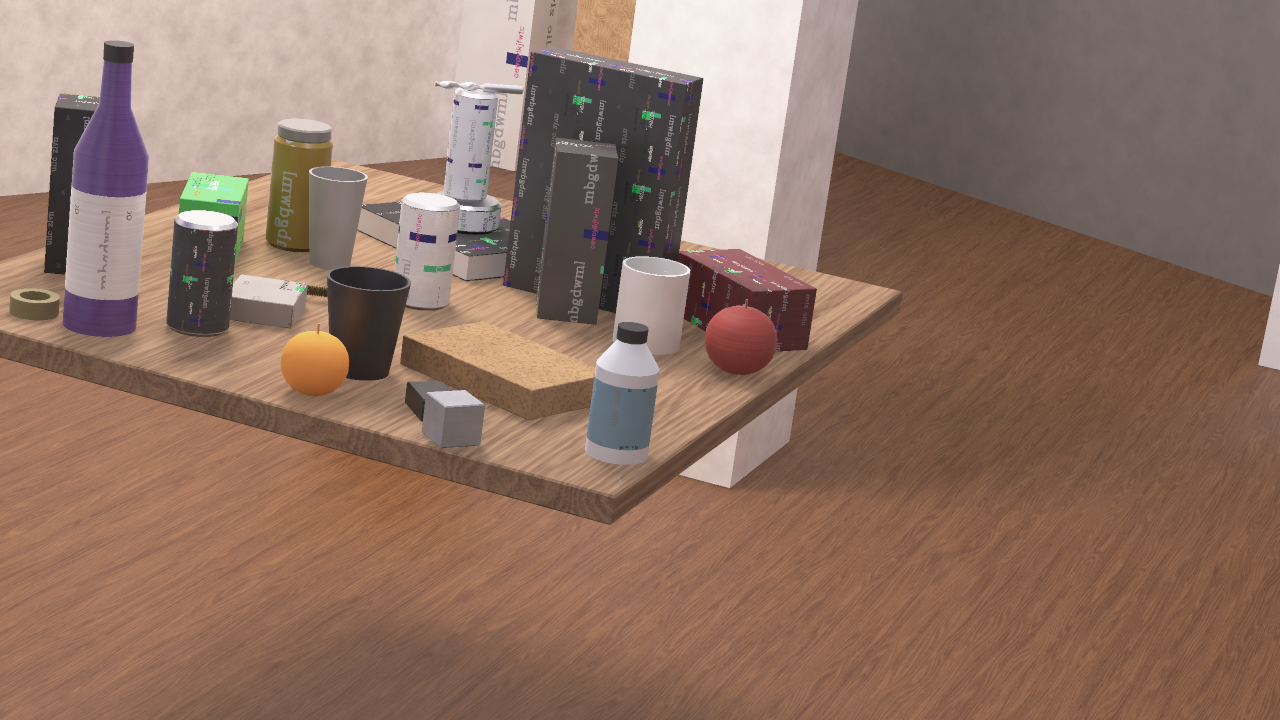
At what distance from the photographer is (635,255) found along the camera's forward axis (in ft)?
9.681

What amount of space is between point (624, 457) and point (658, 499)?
5.428 feet

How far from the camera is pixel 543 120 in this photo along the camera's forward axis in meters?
2.956

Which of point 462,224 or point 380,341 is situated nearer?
point 380,341

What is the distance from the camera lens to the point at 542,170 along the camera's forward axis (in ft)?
9.749

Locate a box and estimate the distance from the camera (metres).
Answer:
[642,142], 2.915 metres

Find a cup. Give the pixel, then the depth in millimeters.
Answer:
[334, 214], 2969 millimeters

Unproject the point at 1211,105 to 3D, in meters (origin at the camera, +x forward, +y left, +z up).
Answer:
(5.997, -1.340, 0.597)

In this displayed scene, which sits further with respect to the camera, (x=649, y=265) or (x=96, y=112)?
(x=649, y=265)

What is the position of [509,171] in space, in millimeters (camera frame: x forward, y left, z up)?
(6140, 313, 452)

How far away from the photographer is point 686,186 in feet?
9.706

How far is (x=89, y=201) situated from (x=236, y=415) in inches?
10.94

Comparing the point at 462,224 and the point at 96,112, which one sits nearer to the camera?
the point at 96,112

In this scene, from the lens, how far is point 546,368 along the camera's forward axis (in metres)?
2.638

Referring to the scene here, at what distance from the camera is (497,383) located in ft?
8.522

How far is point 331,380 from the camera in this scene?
253.8 centimetres

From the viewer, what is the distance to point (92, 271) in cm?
262.9

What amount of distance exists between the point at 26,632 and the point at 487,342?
99.2 centimetres

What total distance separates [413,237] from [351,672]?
754mm
